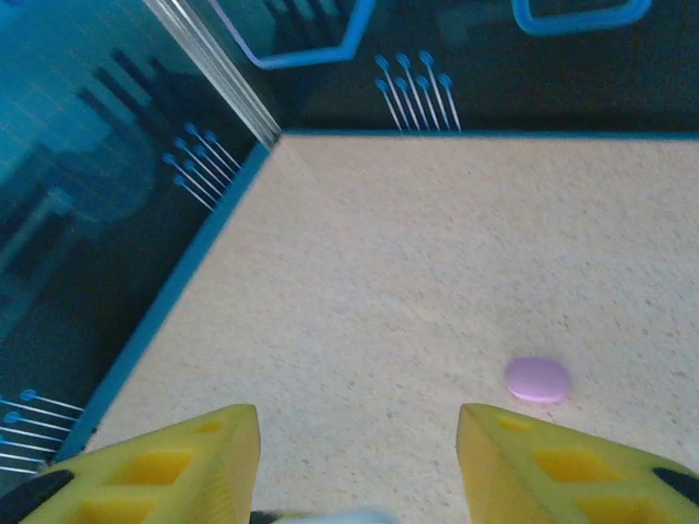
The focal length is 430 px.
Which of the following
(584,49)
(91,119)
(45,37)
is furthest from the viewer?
(91,119)

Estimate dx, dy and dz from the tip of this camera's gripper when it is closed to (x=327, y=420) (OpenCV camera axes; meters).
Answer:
(-0.030, 0.152, 0.423)

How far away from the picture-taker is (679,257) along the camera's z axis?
439 mm

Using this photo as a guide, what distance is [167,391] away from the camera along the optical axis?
656 mm

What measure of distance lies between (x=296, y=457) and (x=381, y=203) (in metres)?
0.378

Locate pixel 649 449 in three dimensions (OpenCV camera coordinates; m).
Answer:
(0.261, 0.160, 0.370)

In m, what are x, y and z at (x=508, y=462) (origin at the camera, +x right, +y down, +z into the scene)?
(0.024, 0.030, 0.065)

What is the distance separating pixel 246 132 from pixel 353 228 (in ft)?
1.316

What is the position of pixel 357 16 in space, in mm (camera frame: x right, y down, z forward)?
(9, -348, 591)

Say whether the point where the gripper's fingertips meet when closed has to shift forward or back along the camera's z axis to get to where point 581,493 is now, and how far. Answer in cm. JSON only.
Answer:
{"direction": "back", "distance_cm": 3.6}

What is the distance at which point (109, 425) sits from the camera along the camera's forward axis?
674 millimetres

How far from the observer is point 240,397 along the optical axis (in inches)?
23.22

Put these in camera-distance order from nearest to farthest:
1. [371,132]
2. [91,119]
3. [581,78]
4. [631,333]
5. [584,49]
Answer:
[631,333] < [584,49] < [581,78] < [91,119] < [371,132]

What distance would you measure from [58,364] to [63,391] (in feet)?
0.165

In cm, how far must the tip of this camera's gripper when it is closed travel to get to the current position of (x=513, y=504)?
3.8

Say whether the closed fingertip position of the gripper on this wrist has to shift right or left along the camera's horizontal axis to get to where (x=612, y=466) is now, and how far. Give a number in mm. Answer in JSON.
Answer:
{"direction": "right", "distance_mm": 38}

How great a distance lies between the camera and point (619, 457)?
0.213 ft

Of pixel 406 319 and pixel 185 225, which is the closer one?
pixel 406 319

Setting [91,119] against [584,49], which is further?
[91,119]

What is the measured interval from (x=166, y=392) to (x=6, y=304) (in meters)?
0.265

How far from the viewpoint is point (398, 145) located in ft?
2.350

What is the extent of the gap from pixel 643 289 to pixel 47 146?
80.2cm

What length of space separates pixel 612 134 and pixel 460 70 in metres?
0.220

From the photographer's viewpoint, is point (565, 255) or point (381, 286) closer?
point (565, 255)

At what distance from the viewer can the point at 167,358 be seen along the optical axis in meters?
0.694

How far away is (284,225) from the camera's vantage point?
2.423 feet

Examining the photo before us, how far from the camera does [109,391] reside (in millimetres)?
724
